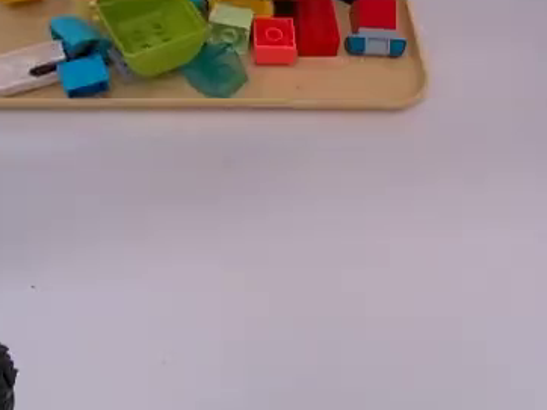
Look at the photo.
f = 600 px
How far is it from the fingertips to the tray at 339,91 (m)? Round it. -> 0.38 metres
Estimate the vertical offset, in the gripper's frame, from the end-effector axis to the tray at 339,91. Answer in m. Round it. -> 0.09 metres down
